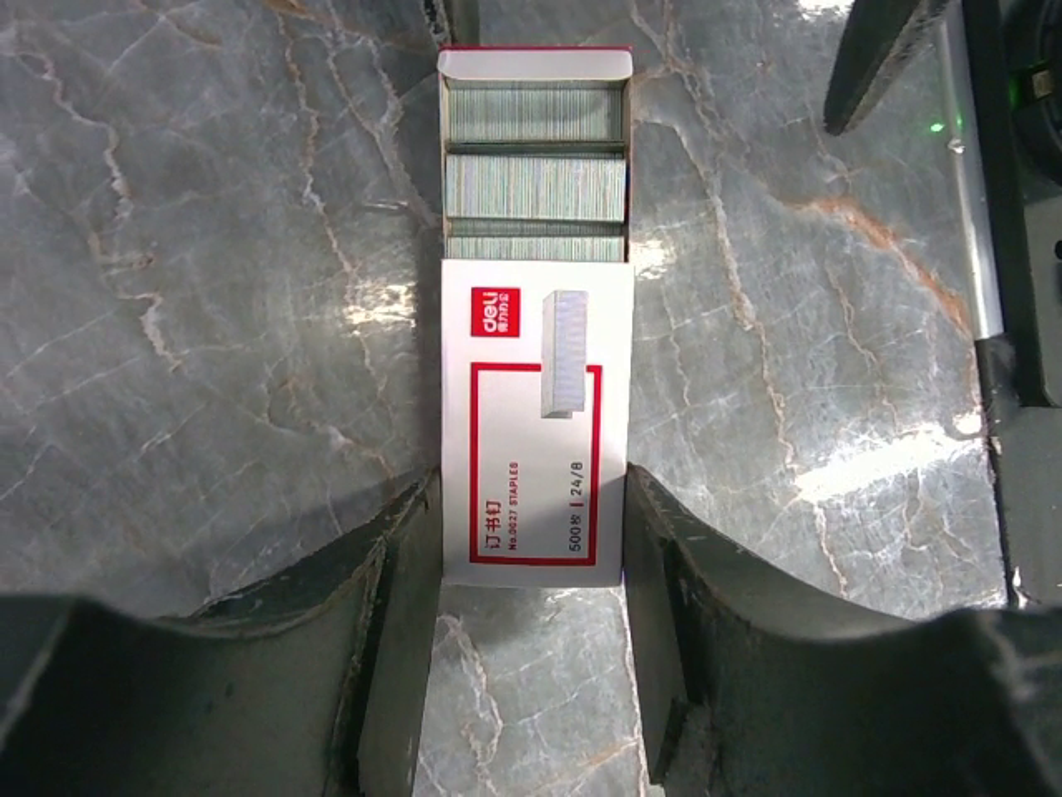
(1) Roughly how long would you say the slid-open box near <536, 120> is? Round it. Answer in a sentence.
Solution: Measured along its longest side, the slid-open box near <536, 120> is about 0.11 meters.
